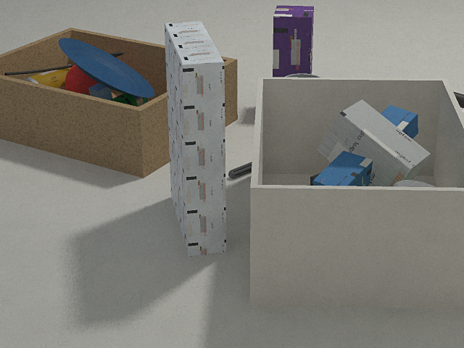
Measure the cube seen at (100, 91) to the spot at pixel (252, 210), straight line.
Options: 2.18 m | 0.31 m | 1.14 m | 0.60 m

0.60 m

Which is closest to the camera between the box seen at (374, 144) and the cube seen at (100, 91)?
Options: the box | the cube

the box

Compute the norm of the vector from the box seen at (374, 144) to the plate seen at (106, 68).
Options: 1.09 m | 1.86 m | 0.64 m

0.64 m

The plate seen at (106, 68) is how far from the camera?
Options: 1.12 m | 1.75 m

1.75 m

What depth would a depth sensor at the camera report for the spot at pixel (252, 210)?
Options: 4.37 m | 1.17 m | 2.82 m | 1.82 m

1.17 m

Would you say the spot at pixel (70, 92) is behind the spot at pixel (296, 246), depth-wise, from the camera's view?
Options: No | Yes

Yes

